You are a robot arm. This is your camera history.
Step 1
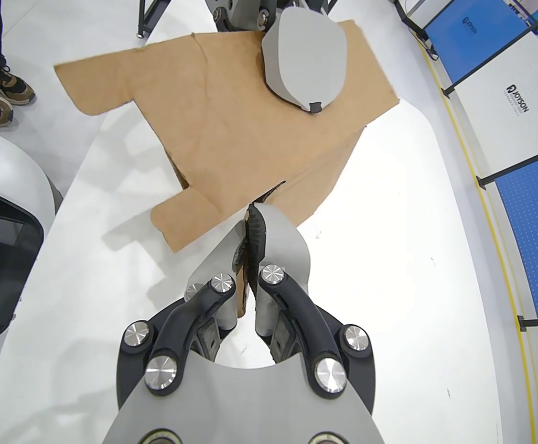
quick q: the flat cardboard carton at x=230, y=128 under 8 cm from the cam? No
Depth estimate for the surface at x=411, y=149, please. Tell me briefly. The camera is 45.7 cm from the surface at x=411, y=149.
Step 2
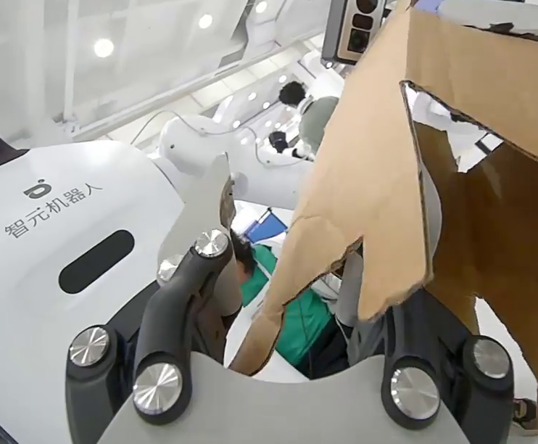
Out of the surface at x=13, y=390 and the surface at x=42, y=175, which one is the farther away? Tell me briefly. The surface at x=42, y=175 is more distant.
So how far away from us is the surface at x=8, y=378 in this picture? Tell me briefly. It's about 28.3 cm away.
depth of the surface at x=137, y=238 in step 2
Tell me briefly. Roughly 34.5 cm from the viewpoint.
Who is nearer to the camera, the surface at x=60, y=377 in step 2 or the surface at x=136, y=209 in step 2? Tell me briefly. I'd say the surface at x=60, y=377 in step 2.
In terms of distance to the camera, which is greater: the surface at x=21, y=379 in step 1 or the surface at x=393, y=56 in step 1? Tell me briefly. the surface at x=393, y=56 in step 1
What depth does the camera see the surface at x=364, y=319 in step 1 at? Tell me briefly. 26.1 cm from the camera.
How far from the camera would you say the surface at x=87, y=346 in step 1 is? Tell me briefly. Maybe 14.3 cm.
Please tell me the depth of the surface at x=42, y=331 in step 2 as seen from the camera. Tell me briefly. Looks like 29.1 cm.
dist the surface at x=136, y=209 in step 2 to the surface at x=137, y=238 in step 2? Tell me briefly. 2.9 cm
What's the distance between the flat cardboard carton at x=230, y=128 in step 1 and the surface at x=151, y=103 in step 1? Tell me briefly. Somewhere around 3.9 cm.
